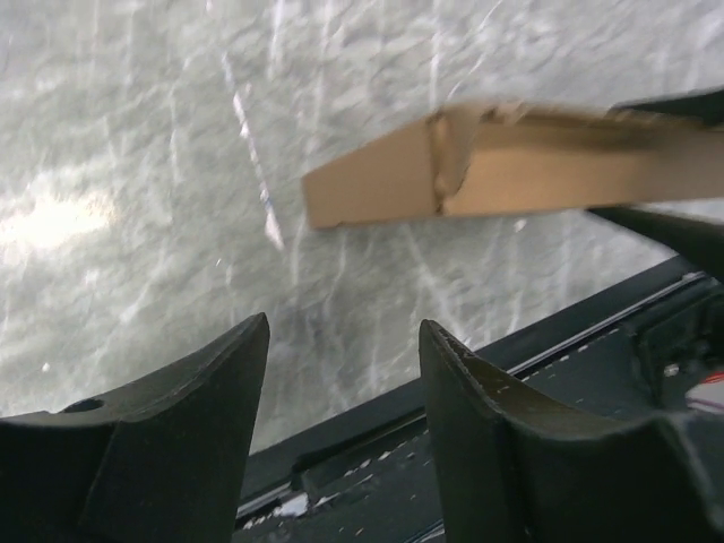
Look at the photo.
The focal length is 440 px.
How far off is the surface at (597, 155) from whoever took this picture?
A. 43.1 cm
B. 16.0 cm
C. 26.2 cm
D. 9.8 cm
B
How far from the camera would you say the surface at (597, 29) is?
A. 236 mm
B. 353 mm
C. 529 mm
B
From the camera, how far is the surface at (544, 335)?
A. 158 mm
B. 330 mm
B
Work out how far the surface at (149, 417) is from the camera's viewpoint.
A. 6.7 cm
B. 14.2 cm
A
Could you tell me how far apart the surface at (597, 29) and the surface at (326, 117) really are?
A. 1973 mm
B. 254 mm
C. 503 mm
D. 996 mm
B
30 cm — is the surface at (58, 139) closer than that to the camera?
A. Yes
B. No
A
